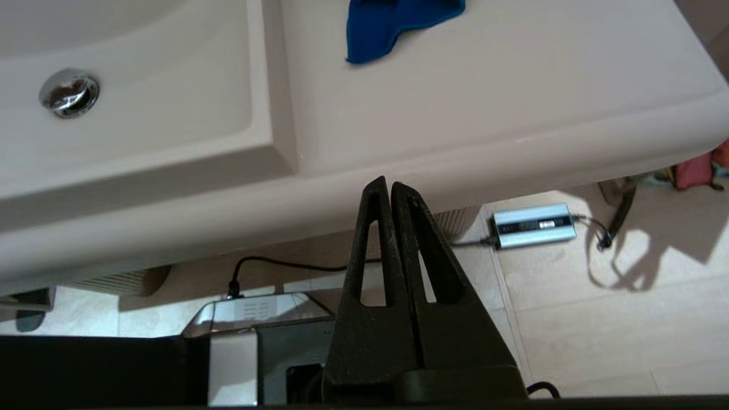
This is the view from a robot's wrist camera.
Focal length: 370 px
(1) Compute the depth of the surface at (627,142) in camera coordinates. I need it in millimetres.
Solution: 309 millimetres.
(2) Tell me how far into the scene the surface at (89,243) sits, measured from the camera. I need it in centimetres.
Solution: 34.8 centimetres.
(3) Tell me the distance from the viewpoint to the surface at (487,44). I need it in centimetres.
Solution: 35.5 centimetres.
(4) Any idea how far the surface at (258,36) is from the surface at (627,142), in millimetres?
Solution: 333 millimetres.
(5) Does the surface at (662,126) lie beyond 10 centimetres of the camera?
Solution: Yes.
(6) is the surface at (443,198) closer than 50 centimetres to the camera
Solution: Yes.
